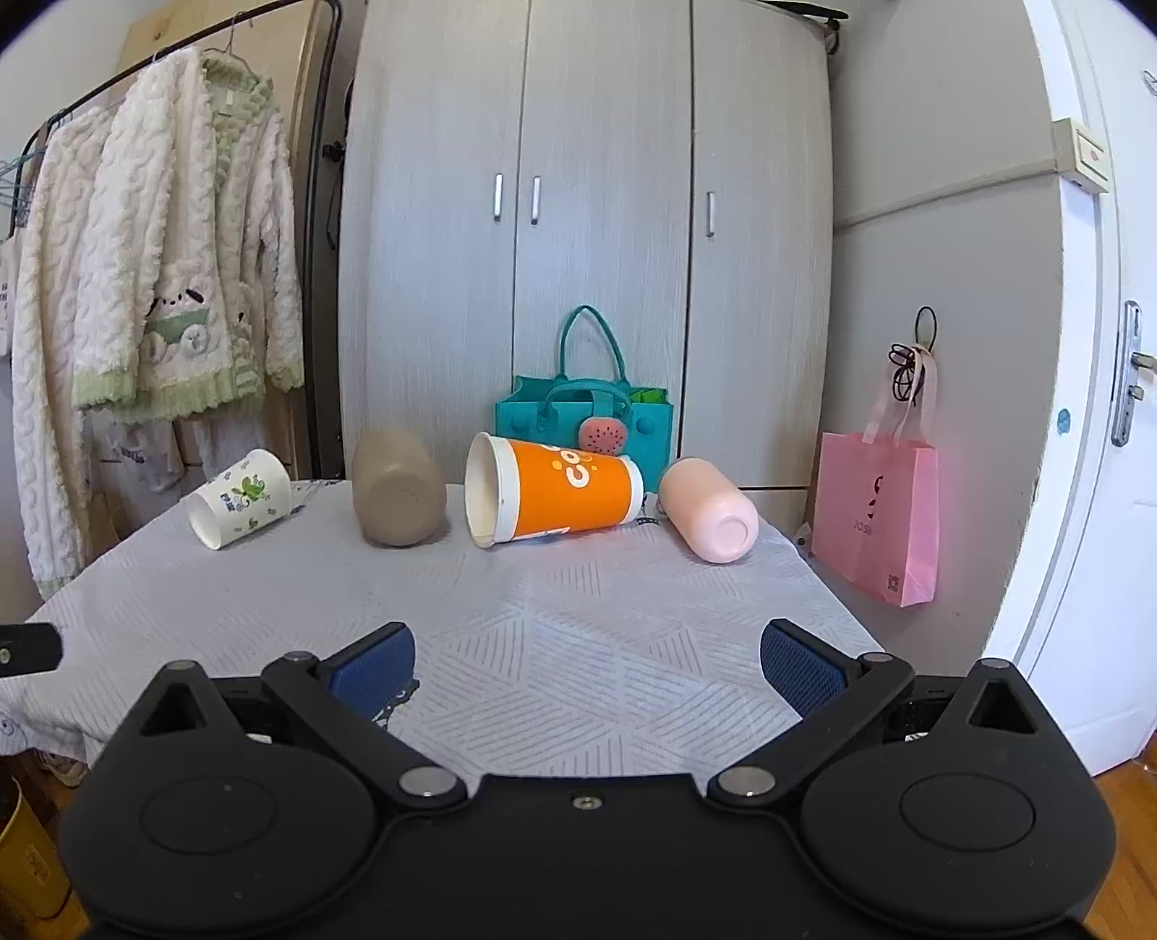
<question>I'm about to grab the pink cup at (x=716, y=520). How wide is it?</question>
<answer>My estimate is 57 mm.</answer>
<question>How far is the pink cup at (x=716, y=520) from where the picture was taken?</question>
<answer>I'd estimate 400 mm.</answer>
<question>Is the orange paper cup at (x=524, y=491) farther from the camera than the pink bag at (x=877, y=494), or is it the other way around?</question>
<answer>I think the pink bag.</answer>
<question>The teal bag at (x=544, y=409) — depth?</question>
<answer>I'd estimate 873 mm.</answer>
